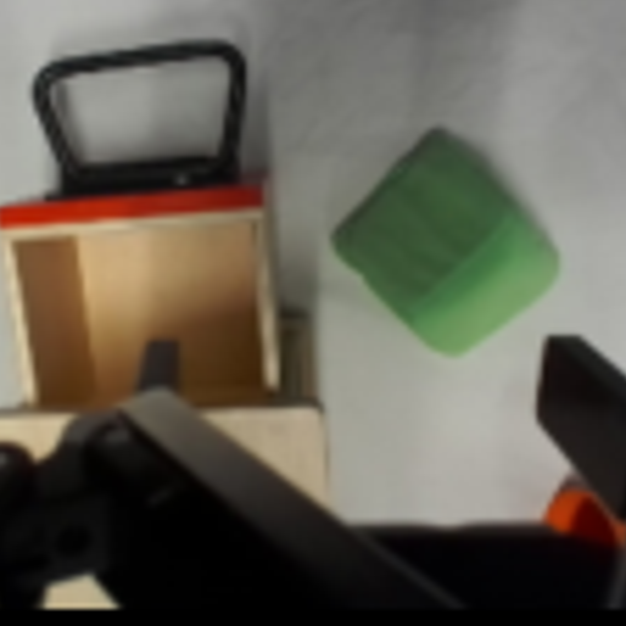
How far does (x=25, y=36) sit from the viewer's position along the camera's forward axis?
0.33 metres

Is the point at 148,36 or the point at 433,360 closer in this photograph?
the point at 148,36

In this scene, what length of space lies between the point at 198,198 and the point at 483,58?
6.79 inches

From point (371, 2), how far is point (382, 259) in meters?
0.13

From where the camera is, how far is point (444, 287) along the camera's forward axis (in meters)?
0.35

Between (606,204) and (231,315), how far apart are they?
211 millimetres

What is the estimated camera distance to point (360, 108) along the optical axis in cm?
35.6

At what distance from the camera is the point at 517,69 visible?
1.164 ft

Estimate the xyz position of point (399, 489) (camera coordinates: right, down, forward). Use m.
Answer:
(0.053, 0.110, 0.446)

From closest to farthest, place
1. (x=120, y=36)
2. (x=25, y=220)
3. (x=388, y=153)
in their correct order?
1. (x=25, y=220)
2. (x=120, y=36)
3. (x=388, y=153)

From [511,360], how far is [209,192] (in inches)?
8.72

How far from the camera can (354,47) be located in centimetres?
34.5

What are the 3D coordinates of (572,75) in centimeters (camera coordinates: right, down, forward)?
(13.1, -12.2, 35.8)

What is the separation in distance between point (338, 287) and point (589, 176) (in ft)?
0.48

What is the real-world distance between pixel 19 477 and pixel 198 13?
0.971ft

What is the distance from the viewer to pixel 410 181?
36.0 centimetres

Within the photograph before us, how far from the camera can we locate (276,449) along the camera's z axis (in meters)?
0.30

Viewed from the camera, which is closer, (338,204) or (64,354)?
(64,354)

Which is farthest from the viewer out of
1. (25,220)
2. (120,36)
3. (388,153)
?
(388,153)

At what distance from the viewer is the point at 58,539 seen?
10.0 centimetres

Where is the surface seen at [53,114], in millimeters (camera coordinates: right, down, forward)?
(-128, -98, 315)

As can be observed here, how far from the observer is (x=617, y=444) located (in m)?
0.13

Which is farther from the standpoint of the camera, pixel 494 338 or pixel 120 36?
pixel 494 338
